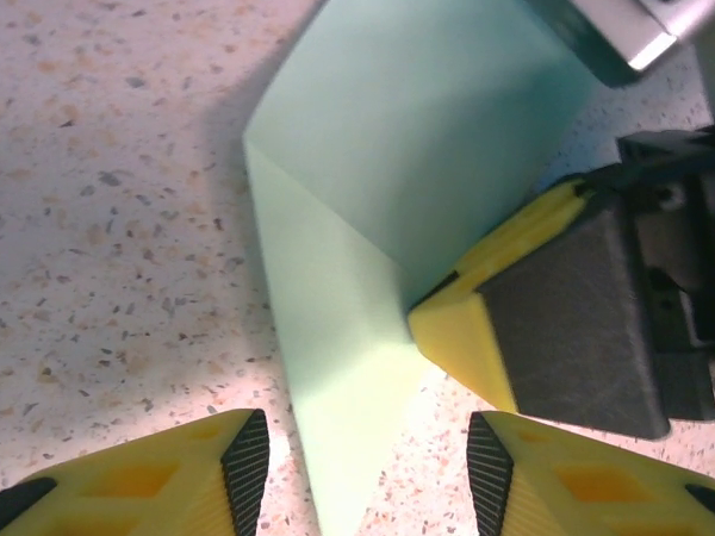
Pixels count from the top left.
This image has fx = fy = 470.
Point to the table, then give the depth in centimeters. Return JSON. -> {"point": [99, 156], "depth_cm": 12}
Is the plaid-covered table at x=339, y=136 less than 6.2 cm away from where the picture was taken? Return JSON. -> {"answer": null}
